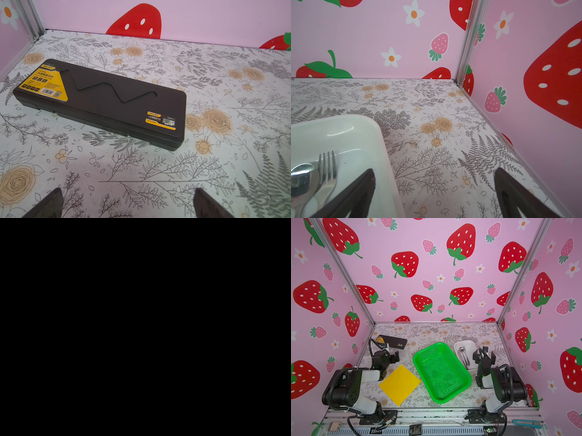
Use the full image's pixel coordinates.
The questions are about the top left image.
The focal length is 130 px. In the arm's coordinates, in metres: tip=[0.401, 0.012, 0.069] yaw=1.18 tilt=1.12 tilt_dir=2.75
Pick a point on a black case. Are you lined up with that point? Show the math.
Black case: pixel (101, 101)
Spot straight below the gripper: (127, 207)
Gap right in the picture: about -0.038 m
Gap up in the picture: about 0.115 m
Picture right, in the arm's axes = (cos(yaw), sin(yaw)) = (cos(1.18), sin(1.18)) = (0.381, 0.925)
Picture up, in the arm's axes = (-sin(yaw), cos(yaw)) = (-0.925, 0.381)
Move = gap right * picture right + gap up * picture up = -0.038 * (0.381, 0.925) + 0.115 * (-0.925, 0.381) = (-0.121, 0.009) m
Goal = tip + move = (0.401, 0.012) + (-0.121, 0.009) = (0.280, 0.021) m
Length of the move = sqrt((-0.121)^2 + 0.009^2) = 0.121 m
Lined up (within 0.02 m)? 0.121 >= 0.02, so no
